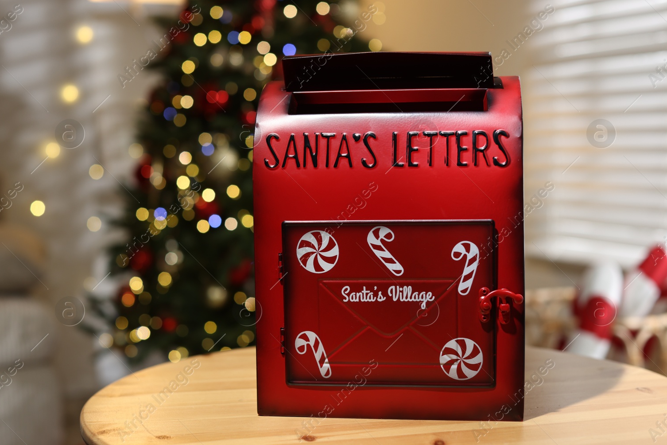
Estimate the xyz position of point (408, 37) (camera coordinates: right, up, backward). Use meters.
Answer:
(0.31, 0.77, -2.52)

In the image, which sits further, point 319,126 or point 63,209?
point 63,209

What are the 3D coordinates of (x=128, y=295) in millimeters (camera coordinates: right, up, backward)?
(-760, -270, -2247)

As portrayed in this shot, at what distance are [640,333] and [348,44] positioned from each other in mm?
1322

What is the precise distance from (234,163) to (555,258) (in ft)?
4.08

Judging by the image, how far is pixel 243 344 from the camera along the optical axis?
83.5 inches

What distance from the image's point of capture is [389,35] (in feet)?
8.38

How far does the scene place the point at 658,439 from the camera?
70 cm

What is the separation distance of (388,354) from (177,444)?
0.28 m

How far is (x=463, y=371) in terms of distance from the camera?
786 millimetres

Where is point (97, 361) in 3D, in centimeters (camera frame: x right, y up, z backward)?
(-113, -67, -291)

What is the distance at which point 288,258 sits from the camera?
2.64 ft

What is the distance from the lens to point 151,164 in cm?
224

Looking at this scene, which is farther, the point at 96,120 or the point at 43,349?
the point at 96,120

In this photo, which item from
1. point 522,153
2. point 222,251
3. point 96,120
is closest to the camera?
point 522,153

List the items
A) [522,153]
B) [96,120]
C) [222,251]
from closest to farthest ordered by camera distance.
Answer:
[522,153]
[222,251]
[96,120]

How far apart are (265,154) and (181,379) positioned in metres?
0.40

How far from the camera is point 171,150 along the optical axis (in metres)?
2.18

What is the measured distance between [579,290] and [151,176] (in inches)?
60.2

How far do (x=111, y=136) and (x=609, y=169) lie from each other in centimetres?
216

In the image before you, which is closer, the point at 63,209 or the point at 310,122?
the point at 310,122

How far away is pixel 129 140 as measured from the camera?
2.87 meters

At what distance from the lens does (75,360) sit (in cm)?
292
